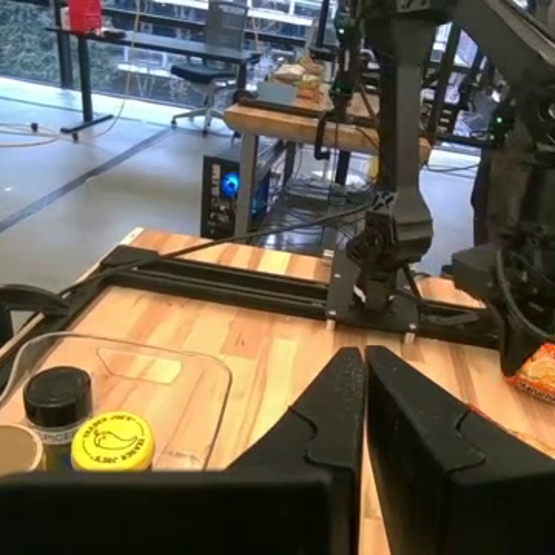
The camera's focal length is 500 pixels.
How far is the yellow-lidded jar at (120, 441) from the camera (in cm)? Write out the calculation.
True size ~ 4.9 cm
Edge pixels: (71, 441), (153, 441)
Size in pixels = 153 - 71 = 82 px
Distance = focal length * true size / size in pixels = 500 * 4.9 / 82 = 29.9 cm
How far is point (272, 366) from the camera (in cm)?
58.5
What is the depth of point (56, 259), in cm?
237.8
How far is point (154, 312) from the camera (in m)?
0.65
